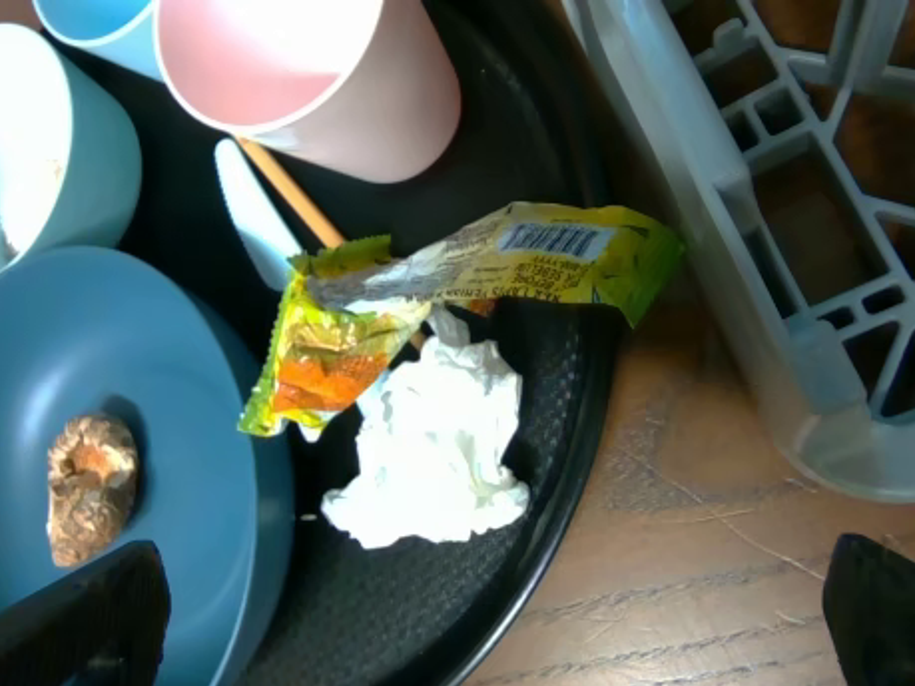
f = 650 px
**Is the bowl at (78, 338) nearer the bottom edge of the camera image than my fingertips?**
no

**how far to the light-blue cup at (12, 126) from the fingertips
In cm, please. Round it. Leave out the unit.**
36

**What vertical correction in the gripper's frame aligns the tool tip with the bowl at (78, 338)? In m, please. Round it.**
down by 0.04

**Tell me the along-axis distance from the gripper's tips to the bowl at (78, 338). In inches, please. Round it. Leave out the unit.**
8

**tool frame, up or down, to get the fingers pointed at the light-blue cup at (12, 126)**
up

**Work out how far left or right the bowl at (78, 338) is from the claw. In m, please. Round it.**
left by 0.19

